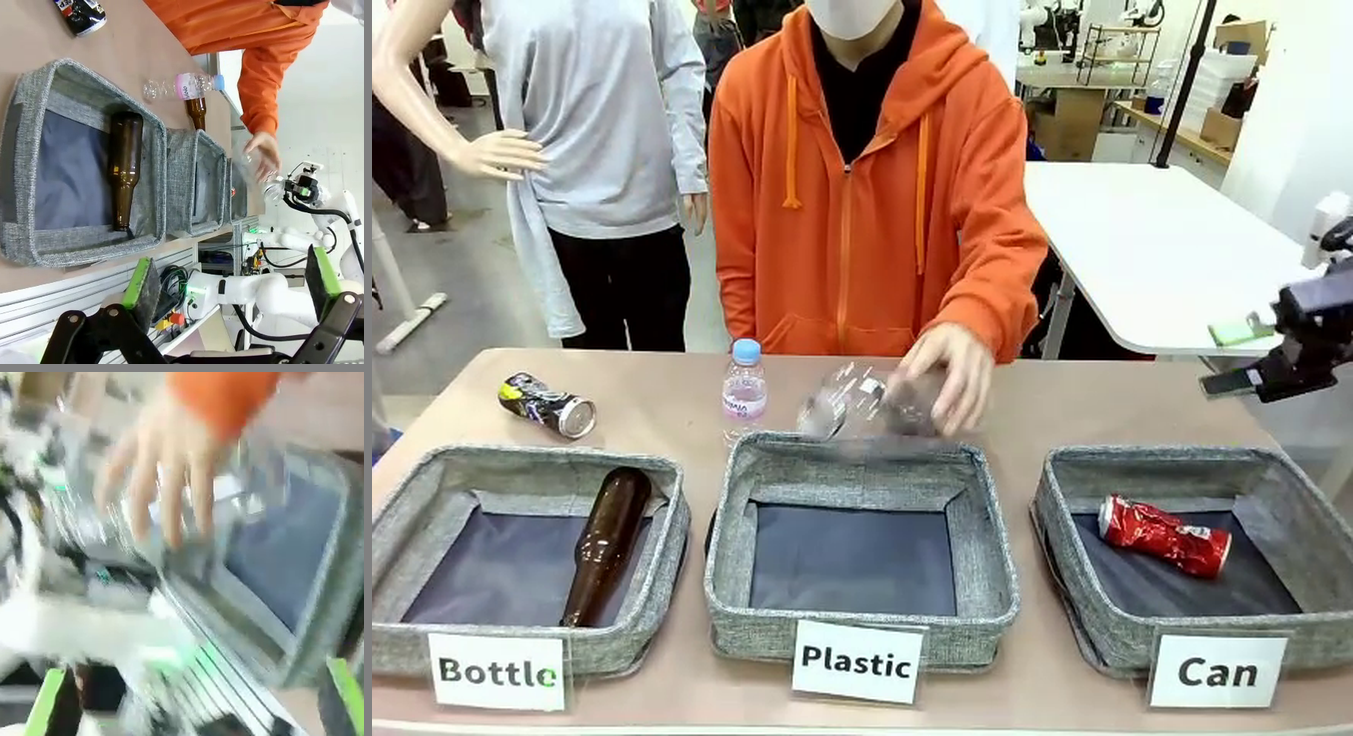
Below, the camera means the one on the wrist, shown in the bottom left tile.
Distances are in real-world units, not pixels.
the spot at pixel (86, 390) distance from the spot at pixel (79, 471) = 427 millimetres
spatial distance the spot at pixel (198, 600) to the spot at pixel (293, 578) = 122 millimetres
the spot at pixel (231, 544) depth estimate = 631 millimetres
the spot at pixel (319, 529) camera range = 489 millimetres
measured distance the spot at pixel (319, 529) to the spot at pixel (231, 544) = 166 millimetres
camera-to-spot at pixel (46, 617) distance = 927 millimetres
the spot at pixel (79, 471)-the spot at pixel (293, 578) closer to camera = The spot at pixel (293, 578)
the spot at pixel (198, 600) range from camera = 564 millimetres
